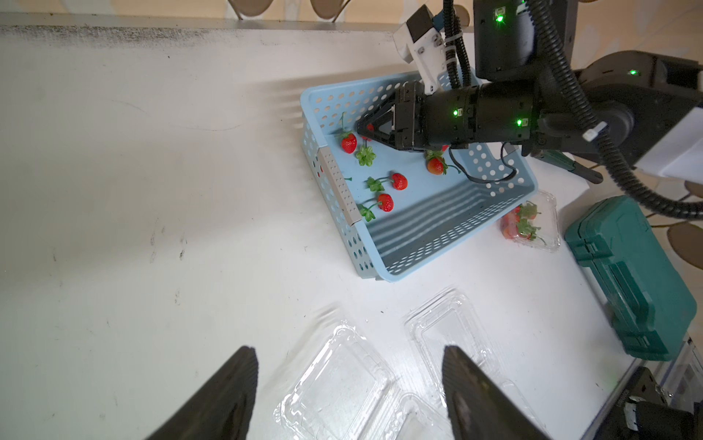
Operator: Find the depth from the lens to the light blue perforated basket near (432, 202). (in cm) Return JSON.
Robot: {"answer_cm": 38.4}
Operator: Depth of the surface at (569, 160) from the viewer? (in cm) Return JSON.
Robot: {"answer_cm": 52.8}
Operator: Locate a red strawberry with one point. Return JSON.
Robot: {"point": [349, 144]}
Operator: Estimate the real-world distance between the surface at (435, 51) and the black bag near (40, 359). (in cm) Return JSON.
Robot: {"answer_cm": null}
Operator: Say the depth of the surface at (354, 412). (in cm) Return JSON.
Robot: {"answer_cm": 26.7}
